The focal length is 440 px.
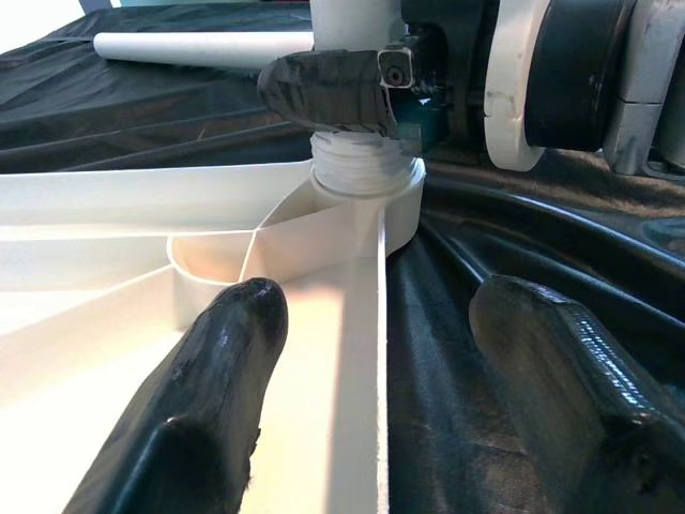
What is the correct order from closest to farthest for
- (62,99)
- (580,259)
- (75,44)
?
(580,259), (62,99), (75,44)

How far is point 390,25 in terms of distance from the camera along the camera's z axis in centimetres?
14.1

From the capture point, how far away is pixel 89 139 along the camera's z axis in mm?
305

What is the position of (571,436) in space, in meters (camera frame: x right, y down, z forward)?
(0.034, 0.028, 0.065)

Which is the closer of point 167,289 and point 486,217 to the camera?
point 167,289

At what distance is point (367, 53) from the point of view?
0.137 m

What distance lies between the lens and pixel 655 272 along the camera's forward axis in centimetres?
18.5

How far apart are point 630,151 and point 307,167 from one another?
13.2 cm

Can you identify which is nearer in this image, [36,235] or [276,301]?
[276,301]

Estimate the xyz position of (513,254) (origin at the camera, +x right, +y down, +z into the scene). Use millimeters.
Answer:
(75, 1, 199)

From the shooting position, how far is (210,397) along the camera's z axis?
6.1cm

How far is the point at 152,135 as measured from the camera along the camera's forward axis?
0.306 metres

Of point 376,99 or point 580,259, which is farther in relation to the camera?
point 580,259

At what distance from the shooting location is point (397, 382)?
0.156 metres

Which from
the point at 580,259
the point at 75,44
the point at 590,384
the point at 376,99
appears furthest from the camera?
the point at 75,44

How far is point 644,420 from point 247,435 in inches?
2.31

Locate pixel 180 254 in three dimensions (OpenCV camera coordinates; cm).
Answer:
(-7.0, 0.1, 18.1)

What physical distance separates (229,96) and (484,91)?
278 mm

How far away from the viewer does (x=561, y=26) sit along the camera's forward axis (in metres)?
0.107

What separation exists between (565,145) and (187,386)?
115 millimetres

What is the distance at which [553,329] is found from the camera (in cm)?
7.3

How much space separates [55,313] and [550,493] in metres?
0.167
